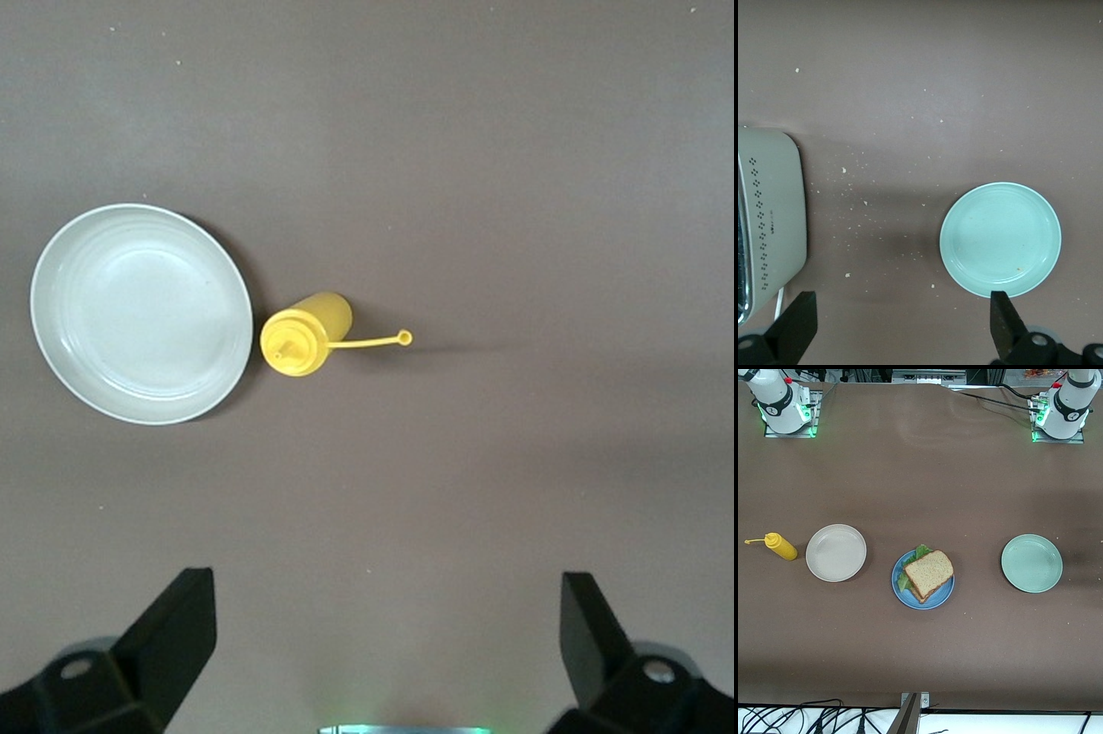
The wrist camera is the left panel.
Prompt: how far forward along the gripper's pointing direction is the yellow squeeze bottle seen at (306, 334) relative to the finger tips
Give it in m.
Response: 0.243 m.

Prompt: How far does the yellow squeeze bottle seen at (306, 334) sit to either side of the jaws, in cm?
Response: Left 7.1 cm.

